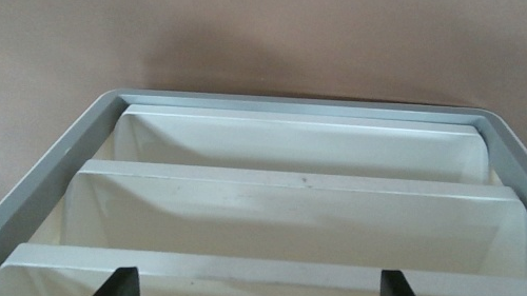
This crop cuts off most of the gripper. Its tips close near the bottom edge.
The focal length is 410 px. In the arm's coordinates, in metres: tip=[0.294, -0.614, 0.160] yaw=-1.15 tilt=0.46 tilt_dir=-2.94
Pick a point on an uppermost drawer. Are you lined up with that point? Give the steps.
Uppermost drawer: at (294, 272)
Going straight down, the gripper lands at: (263, 281)
Offset right in the image ≈ 0.012 m
Offset up in the image ≈ 0.000 m
Image right, in the arm's axes = (cos(yaw), sin(yaw)) = (cos(-1.15), sin(-1.15)) = (0.408, -0.913)
Image up, in the arm's axes = (-sin(yaw), cos(yaw)) = (0.913, 0.408)
Move = offset right × image right + offset up × image up = 0.012 × (0.408, -0.913) + 0.000 × (0.913, 0.408) = (0.005, -0.011) m
Goal = tip + move = (0.294, -0.614) + (0.005, -0.011) = (0.299, -0.625) m
Length of the move = √(0.005² + (-0.011)²) = 0.012 m
Lined up (within 0.02 m)? 0.012 < 0.02, so yes
